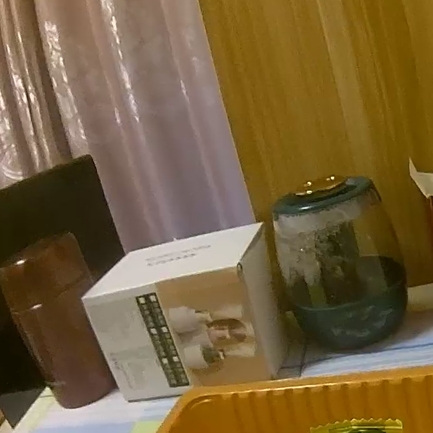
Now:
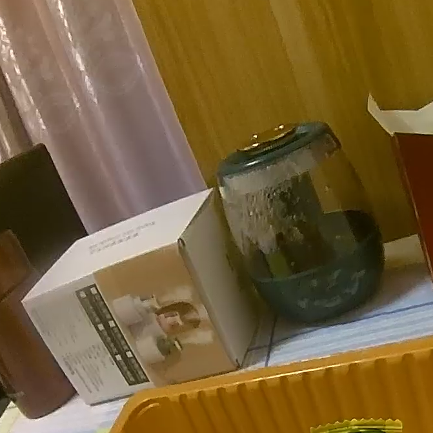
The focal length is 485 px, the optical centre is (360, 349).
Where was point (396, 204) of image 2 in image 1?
[422, 255]
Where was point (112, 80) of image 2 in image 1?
[156, 101]
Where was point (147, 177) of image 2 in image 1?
[180, 196]
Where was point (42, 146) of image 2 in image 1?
[89, 157]
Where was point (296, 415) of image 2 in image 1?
[332, 419]
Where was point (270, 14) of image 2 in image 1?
[330, 75]
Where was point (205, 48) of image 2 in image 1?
[269, 97]
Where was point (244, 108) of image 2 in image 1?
[298, 155]
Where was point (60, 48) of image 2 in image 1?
[109, 63]
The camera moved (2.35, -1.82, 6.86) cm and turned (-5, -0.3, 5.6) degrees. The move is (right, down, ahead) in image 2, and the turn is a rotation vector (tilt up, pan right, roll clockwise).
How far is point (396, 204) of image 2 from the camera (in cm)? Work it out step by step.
Match in image 1: (422, 255)
Lens distortion: too large to triangulate
Estimated depth ≈ 49.6 cm
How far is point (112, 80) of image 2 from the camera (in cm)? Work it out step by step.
Match in image 1: (156, 101)
Lens distortion: too large to triangulate
Estimated depth ≈ 108.7 cm
